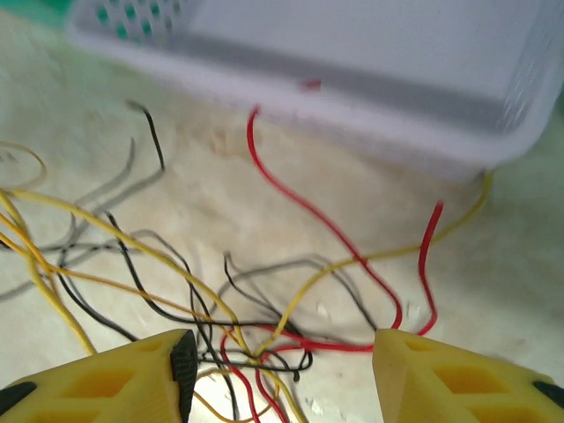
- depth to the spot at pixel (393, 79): 22 cm
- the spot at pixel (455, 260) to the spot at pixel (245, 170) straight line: 14 cm
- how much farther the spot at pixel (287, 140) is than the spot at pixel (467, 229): 5 cm
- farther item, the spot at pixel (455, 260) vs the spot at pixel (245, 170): the spot at pixel (245, 170)
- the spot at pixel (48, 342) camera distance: 27 cm
